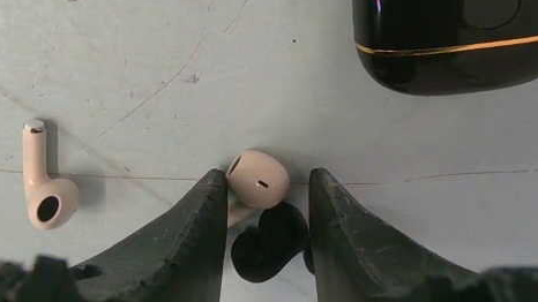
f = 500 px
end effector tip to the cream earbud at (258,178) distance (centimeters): 0.8
